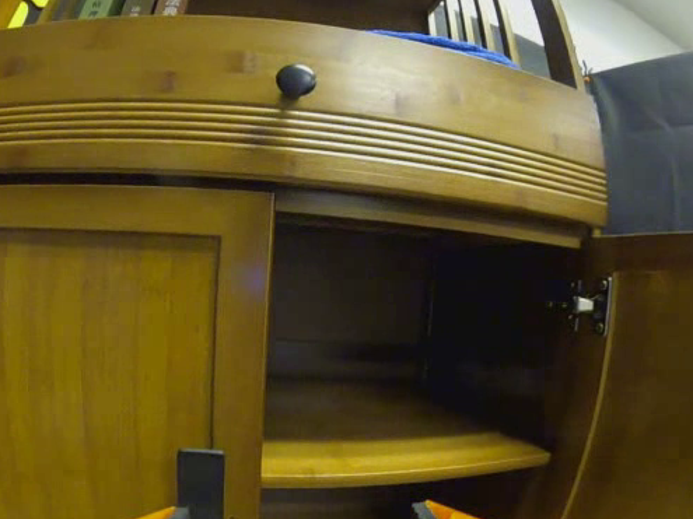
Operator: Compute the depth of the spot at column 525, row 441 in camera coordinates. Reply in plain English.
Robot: 0.394 m, roughly.
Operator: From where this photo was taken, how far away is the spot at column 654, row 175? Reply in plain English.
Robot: Approximately 0.942 m.
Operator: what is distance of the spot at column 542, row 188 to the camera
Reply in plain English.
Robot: Its depth is about 0.329 m.
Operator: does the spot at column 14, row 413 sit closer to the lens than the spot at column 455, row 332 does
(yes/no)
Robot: yes
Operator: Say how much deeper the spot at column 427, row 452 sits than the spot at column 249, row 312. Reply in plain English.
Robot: The gap is 0.081 m.
